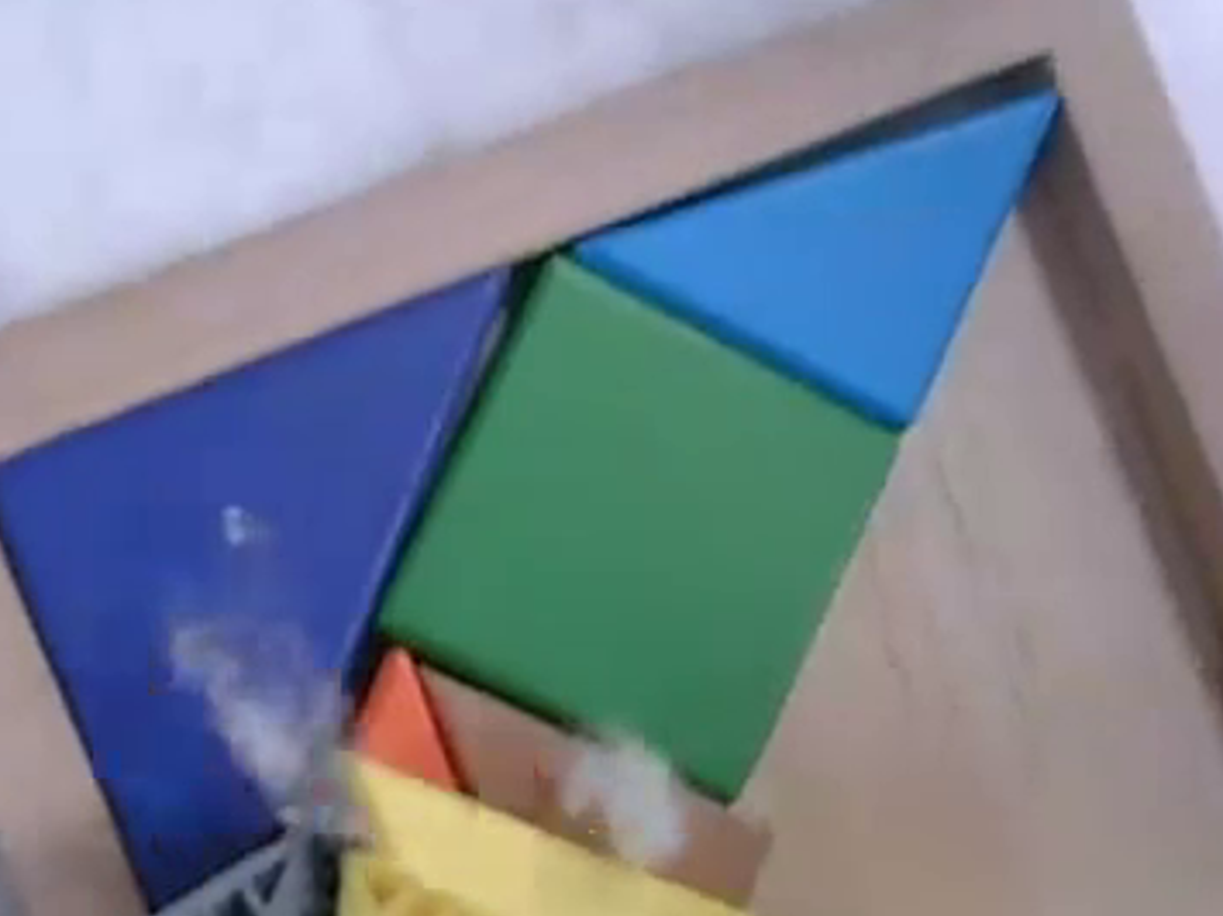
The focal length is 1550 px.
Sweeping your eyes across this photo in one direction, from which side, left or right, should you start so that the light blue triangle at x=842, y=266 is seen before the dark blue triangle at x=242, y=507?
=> Right
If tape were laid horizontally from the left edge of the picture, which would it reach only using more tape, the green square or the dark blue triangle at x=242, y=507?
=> The green square
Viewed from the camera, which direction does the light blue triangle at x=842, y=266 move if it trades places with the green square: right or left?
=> Left
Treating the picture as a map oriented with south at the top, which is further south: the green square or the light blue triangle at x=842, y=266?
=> The light blue triangle
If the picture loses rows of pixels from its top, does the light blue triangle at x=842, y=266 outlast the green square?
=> No
